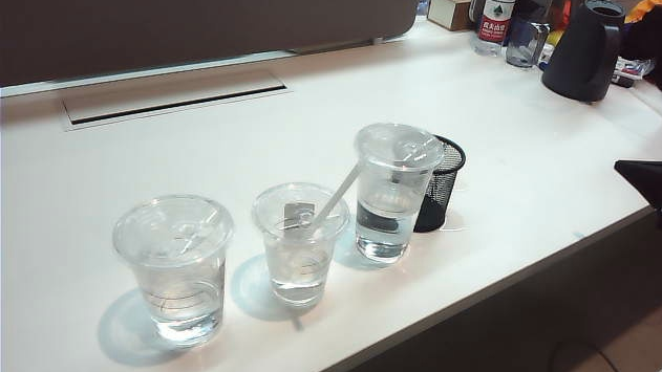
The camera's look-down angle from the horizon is 35 degrees.
